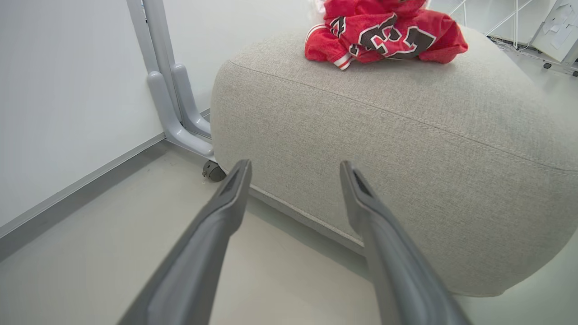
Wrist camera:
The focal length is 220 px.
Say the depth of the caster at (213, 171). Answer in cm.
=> 53.0 cm
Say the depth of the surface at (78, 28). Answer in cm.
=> 34.3 cm
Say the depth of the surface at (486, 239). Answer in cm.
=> 23.9 cm
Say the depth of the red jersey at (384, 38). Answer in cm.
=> 25.8 cm
